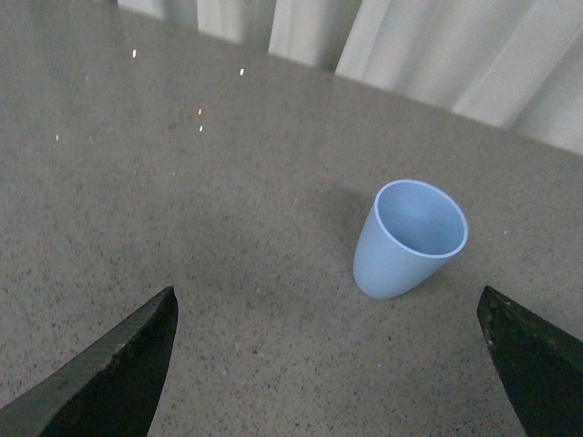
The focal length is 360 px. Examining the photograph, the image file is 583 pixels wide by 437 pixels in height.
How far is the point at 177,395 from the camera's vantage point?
0.902 ft

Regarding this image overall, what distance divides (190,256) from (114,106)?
259mm

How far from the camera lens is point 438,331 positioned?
34.0 centimetres

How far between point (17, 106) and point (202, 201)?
0.910 ft

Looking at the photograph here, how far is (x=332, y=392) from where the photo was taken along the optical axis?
0.959 feet

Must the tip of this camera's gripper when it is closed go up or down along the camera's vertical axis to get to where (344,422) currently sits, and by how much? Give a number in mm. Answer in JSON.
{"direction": "down", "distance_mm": 133}

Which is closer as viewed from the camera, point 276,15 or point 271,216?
point 271,216

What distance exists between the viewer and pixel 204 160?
43.4 cm

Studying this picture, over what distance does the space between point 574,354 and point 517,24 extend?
544 mm

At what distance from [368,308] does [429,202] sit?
0.370 feet

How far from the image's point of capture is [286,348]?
0.310m

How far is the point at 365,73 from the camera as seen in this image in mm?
587

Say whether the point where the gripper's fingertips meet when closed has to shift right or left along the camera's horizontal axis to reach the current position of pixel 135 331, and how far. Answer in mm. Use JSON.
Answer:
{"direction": "left", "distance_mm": 43}

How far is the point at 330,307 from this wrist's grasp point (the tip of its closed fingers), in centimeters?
24.6

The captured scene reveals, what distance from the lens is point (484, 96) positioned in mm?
552

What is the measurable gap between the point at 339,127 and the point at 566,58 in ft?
1.011

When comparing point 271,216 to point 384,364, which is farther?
point 271,216

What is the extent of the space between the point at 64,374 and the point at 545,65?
622 millimetres

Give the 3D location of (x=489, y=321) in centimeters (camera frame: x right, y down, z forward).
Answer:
(5.2, 2.6, 9.5)

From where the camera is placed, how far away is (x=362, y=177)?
1.504 feet

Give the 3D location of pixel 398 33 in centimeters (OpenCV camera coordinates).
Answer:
(15.5, -27.6, 52.2)

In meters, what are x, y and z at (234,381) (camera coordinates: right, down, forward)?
(-0.045, 0.125, 0.287)

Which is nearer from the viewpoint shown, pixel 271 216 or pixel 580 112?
pixel 271 216

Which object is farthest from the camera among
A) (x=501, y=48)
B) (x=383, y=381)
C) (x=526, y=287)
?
(x=501, y=48)

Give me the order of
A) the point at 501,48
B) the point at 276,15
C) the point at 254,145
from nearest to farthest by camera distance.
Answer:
1. the point at 254,145
2. the point at 501,48
3. the point at 276,15

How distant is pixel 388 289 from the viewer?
0.323 metres

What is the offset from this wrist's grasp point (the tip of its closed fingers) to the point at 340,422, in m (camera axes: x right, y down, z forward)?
(0.029, 0.133, 0.177)
